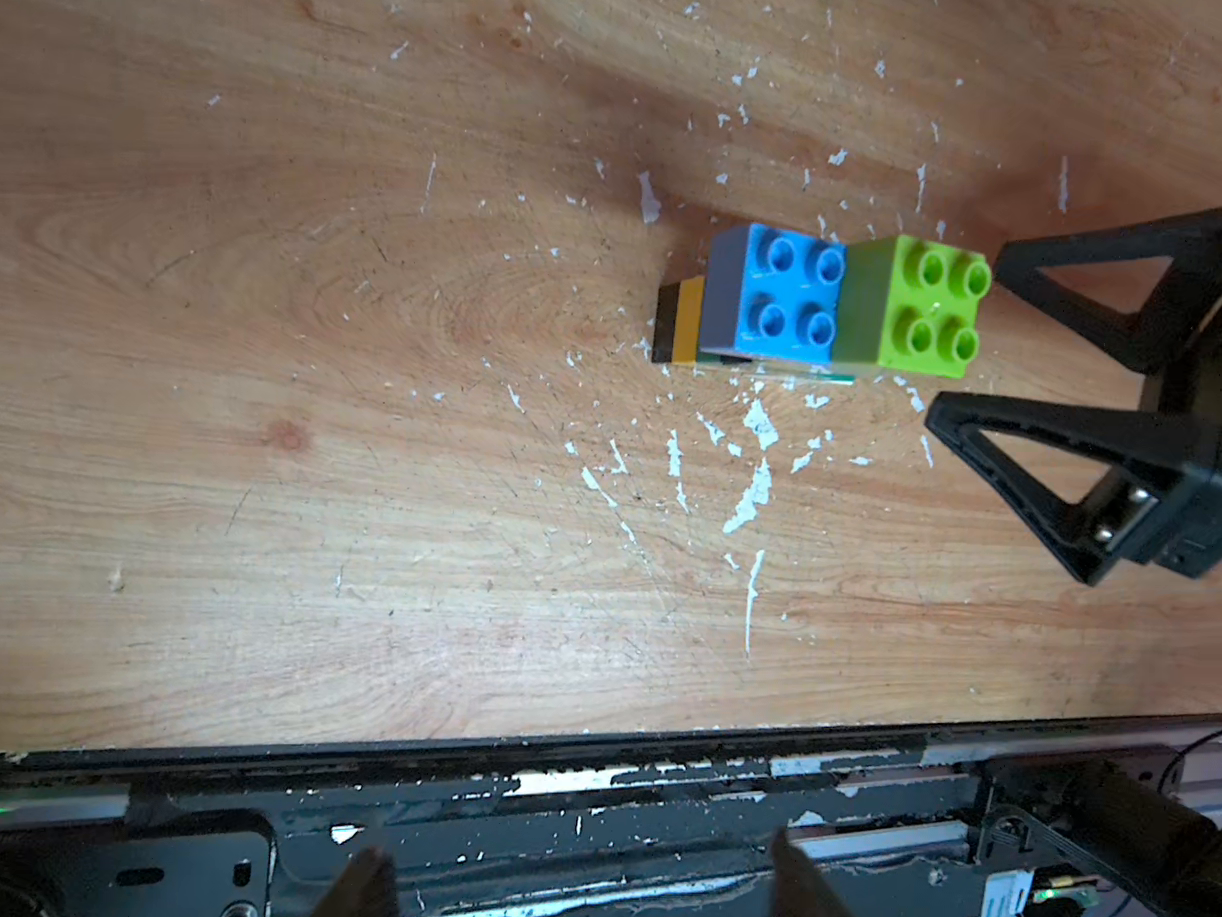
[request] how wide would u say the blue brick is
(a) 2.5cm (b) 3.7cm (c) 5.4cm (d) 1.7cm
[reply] (b) 3.7cm
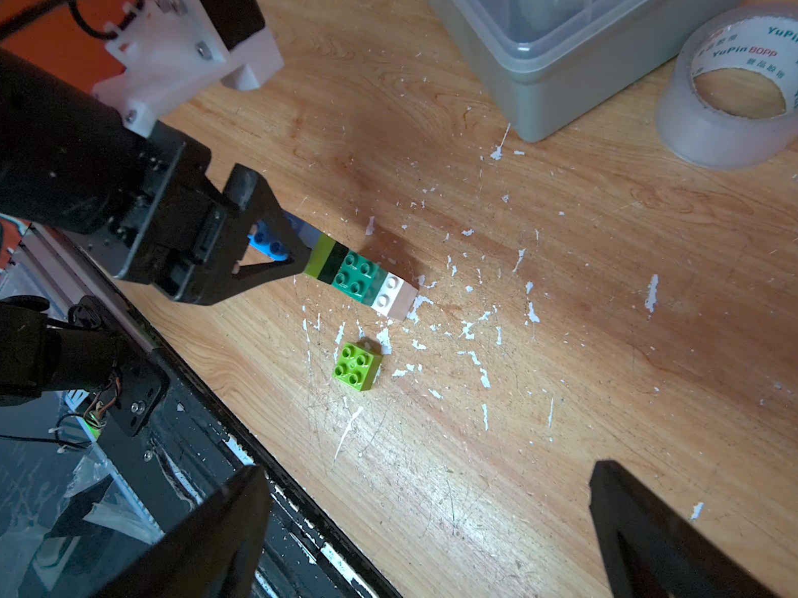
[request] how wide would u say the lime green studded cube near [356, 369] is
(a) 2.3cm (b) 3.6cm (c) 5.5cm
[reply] (b) 3.6cm
